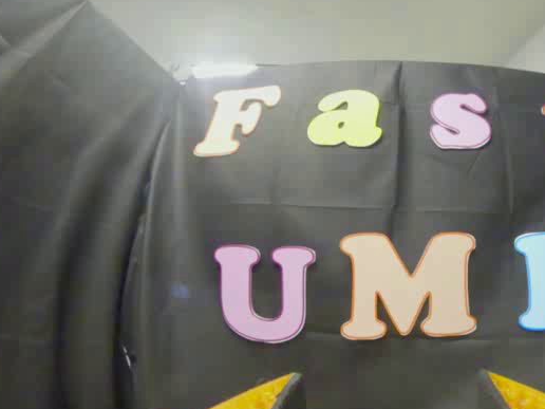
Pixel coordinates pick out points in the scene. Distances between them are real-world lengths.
What's the as-the-crow-flies distance from the spot at pixel (308, 141) to the spot at pixel (185, 138)? No need to be exact.

51 cm

So how far away from us is the spot at pixel (503, 115) in this picture? No need to be exact.

96 cm

What's the range from the camera to the spot at pixel (418, 303)? No need to be exact.

83 cm

Tell me the distance between the camera and the spot at pixel (185, 138). No need to be exact.

135 cm

Depth estimate for the spot at pixel (418, 154), please. No need to be exact.

101 cm

What is the depth value of the spot at pixel (170, 299)? No need to be exact.

108 cm

Quick one: the spot at pixel (308, 141) nearer the lens than the spot at pixel (395, 255)? Answer yes or no.

No

